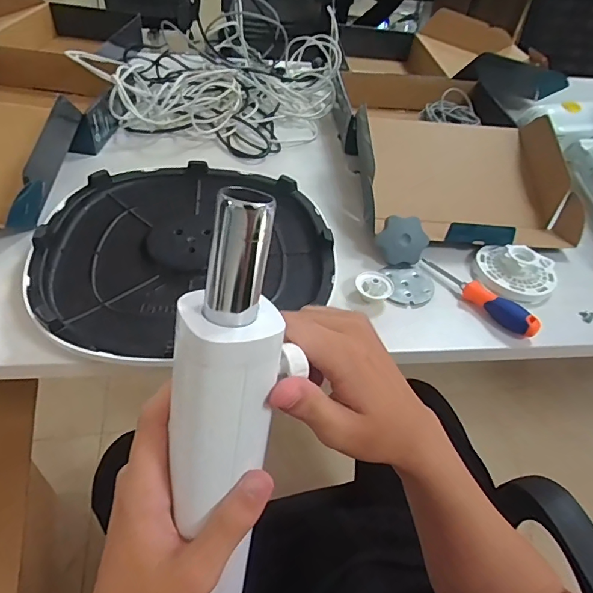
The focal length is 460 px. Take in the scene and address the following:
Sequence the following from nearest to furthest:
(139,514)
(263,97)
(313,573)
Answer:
(139,514)
(313,573)
(263,97)

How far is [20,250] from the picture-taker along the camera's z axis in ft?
2.037

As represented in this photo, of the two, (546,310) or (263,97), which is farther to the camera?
(263,97)

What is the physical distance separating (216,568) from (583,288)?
0.649 metres

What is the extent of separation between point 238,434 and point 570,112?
3.317ft

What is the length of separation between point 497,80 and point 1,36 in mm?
1250

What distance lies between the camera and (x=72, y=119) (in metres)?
0.783

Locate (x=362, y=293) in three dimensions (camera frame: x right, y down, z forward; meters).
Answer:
(0.090, -0.004, 0.617)

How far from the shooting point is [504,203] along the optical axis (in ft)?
2.746

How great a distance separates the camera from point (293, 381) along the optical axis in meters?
0.221

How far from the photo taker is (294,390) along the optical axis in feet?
0.721

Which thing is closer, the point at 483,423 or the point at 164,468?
the point at 164,468

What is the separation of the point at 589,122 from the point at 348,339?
0.895m

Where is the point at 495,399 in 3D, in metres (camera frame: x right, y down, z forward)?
(0.640, 0.331, 1.469)

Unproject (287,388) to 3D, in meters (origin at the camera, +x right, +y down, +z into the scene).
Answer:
(-0.004, 0.044, 0.217)

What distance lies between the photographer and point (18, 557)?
1.993 ft

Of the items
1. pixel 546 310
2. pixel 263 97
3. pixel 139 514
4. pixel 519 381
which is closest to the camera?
pixel 139 514

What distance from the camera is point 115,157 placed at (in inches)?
33.73

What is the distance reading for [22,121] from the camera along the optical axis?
83.4 cm

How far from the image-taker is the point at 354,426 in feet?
0.812

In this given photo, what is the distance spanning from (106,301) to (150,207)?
0.213 metres

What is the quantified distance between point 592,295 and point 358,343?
567 millimetres

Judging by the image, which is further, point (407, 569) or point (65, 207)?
point (65, 207)
